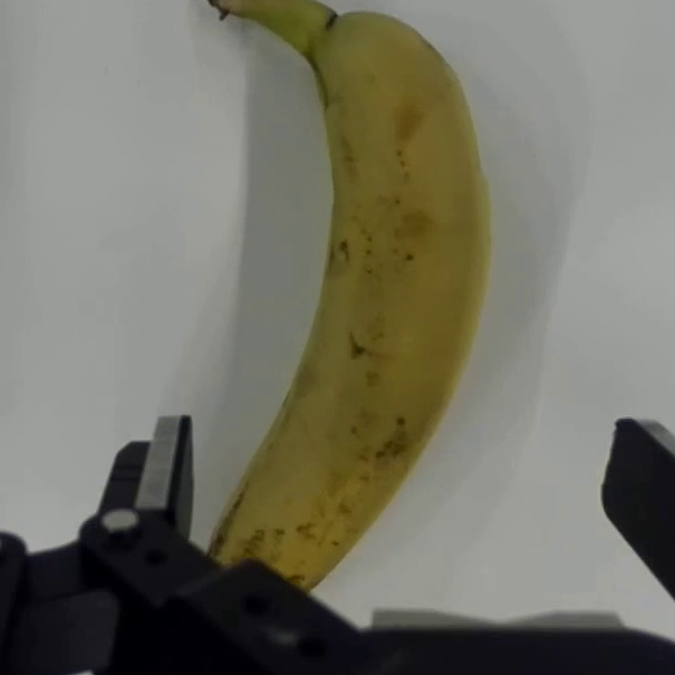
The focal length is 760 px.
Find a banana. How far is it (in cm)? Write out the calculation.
Location: (407, 249)
Endpoints: (347, 14), (351, 546)
Span in the image = √((351 − 347)² + (546 − 14)²) = 532 px
Real span ≈ 13.2 cm
Depth = focal length × real span ÷ span in the image = 760 × 13.2 ÷ 532 = 18.9 cm
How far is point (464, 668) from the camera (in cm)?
8.4
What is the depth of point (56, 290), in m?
0.23
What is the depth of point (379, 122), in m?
0.17
